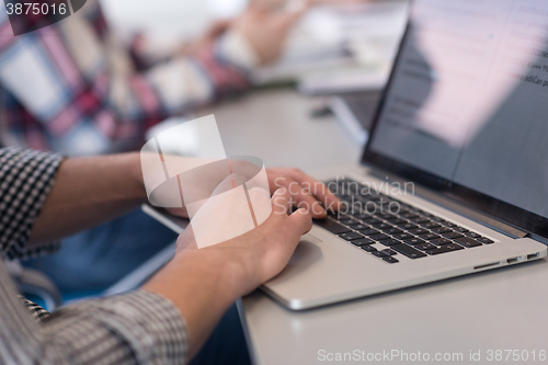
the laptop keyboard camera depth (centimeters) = 76.7
